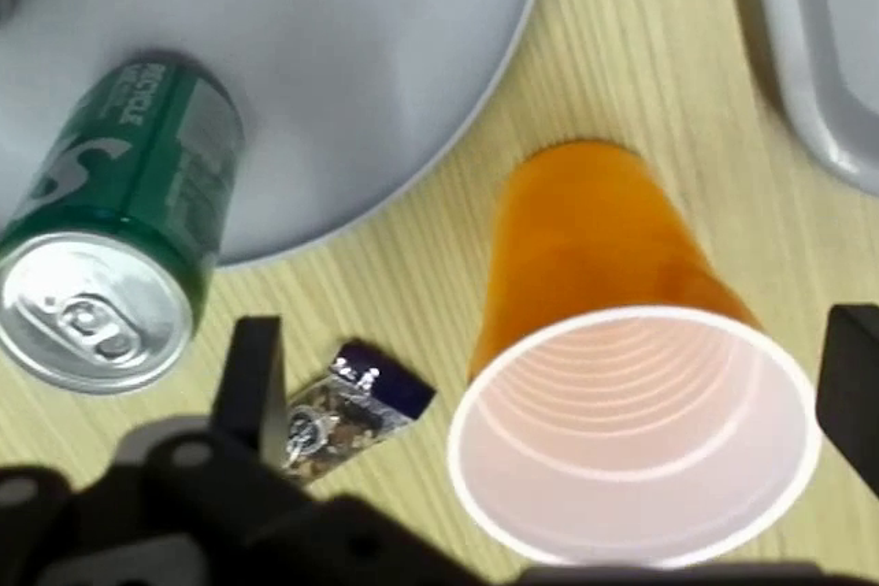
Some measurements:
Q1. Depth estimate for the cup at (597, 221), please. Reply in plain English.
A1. 28.9 cm.

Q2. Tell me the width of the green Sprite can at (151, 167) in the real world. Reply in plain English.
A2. Roughly 5.3 cm.

